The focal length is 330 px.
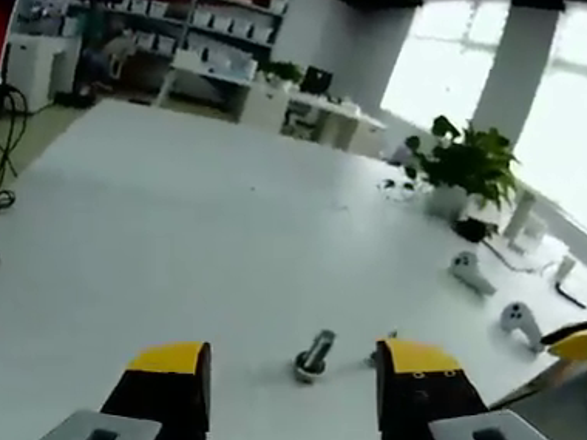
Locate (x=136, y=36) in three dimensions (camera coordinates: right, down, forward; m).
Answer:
(-2.435, -2.808, 4.055)

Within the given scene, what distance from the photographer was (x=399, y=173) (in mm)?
1408

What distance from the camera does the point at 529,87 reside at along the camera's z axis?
6.682ft

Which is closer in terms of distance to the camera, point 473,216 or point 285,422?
point 285,422

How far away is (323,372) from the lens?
352mm

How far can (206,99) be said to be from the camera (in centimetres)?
495.3

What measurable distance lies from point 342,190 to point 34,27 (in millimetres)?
5123

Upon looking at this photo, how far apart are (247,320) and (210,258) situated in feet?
0.402

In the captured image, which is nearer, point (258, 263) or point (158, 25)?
point (258, 263)

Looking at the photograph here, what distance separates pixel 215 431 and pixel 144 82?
5231 mm

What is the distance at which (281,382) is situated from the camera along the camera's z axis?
0.323m

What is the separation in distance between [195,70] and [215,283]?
8.970ft

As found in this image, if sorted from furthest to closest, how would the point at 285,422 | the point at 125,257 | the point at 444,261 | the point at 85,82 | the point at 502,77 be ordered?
the point at 85,82 → the point at 502,77 → the point at 444,261 → the point at 125,257 → the point at 285,422

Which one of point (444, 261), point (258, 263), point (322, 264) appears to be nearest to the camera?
point (258, 263)

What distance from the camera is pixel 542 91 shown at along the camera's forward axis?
194.7cm

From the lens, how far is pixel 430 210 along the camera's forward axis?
106.4 cm

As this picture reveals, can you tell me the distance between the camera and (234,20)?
14.415ft

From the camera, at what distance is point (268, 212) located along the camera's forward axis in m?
0.664

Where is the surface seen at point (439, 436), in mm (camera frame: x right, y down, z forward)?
(31, 47, 54)

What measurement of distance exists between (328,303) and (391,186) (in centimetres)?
63.1

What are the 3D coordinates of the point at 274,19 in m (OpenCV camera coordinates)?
(-0.307, -3.270, 4.625)

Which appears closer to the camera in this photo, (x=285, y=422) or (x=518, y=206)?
(x=285, y=422)

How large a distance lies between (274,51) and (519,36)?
382.6 cm
